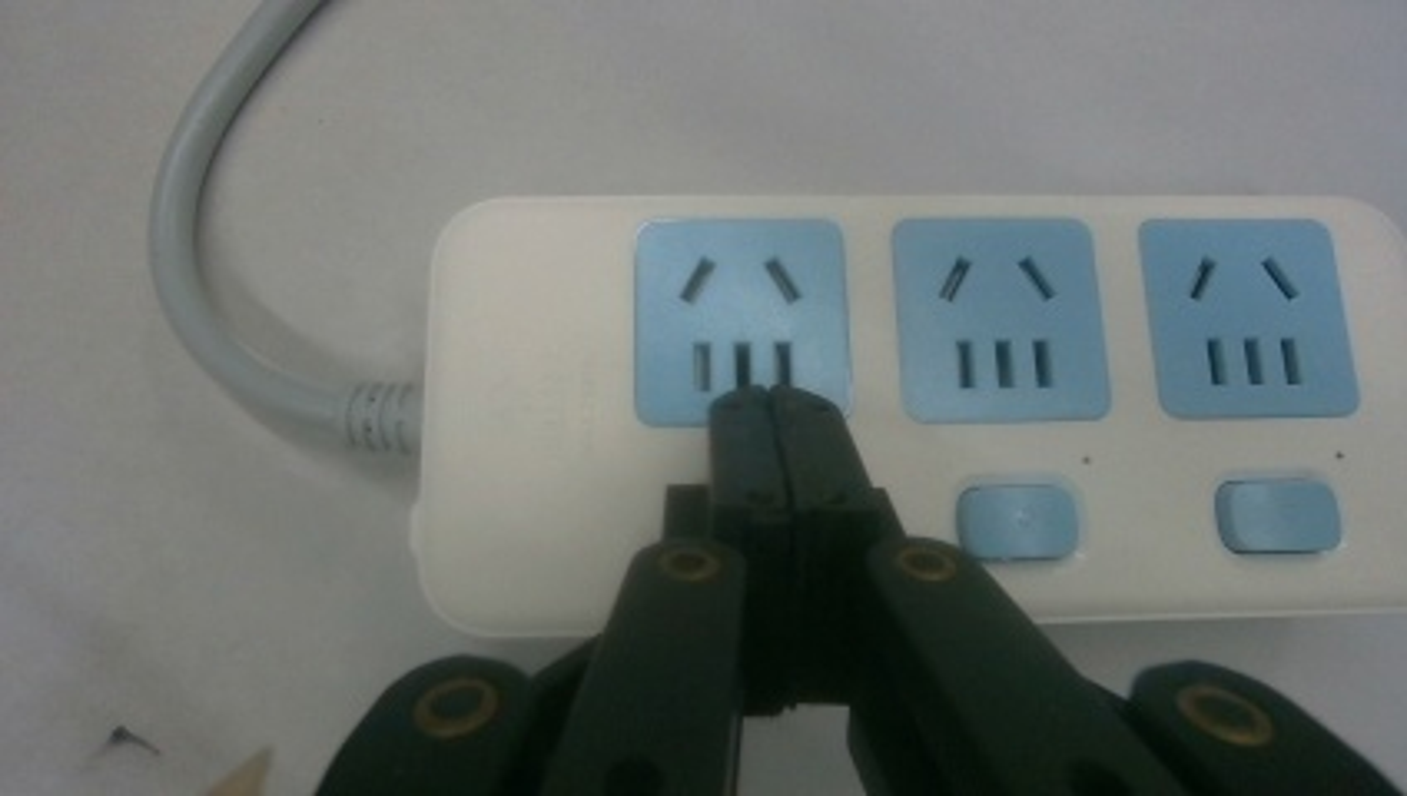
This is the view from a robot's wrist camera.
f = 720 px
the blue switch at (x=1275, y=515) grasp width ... 0.011 m.
